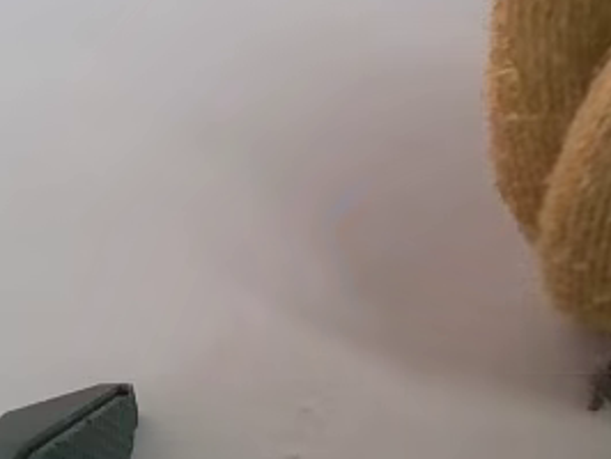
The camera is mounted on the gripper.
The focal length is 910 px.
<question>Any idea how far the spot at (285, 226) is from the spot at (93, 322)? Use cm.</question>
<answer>Looks like 2.8 cm.</answer>
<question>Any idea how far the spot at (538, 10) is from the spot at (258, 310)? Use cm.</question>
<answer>Looks like 4.8 cm.</answer>
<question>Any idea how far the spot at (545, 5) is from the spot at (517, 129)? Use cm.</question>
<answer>Looks like 1.2 cm.</answer>
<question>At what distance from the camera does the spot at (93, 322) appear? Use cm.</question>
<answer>11.1 cm, roughly.</answer>
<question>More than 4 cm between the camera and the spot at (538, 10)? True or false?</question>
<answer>True.</answer>
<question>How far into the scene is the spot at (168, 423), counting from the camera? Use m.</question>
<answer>The depth is 0.102 m.</answer>
